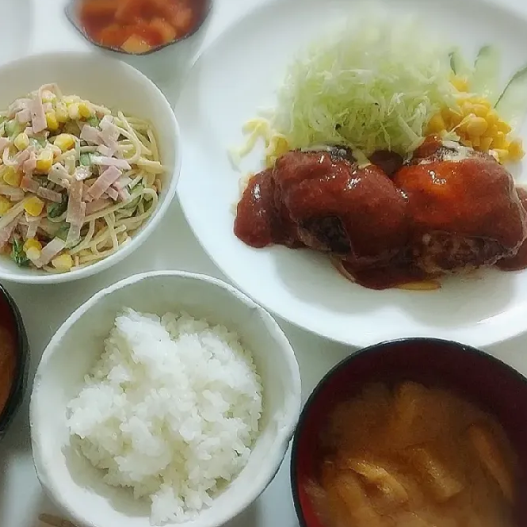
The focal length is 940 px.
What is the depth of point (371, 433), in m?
0.423
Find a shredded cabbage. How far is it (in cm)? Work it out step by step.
Pixel: (366, 85)
Edges: (273, 122), (447, 57)
Size in pixels = √((447 − 273)² + (122 − 57)²) = 186 px
Actual size ≈ 10.4 cm
Distance from the camera = focal length × actual size ÷ size in pixels = 940 × 10.4 ÷ 186 = 52.6 cm
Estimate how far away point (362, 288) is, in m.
0.484
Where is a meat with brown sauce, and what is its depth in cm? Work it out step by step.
Pixel: (460, 209)
Edges: (419, 149), (495, 261)
Size in pixels = √((495 − 419)² + (261 − 149)²) = 135 px
Actual size ≈ 6.9 cm
Distance from the camera = focal length × actual size ÷ size in pixels = 940 × 6.9 ÷ 135 = 48.0 cm
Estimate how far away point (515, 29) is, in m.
0.534
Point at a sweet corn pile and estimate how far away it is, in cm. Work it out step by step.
Pixel: (476, 125)
Edges: (445, 107), (522, 156)
Size in pixels = √((522 − 445)² + (156 − 107)²) = 91 px
Actual size ≈ 5.0 cm
Distance from the camera = focal length × actual size ÷ size in pixels = 940 × 5.0 ÷ 91 = 51.6 cm
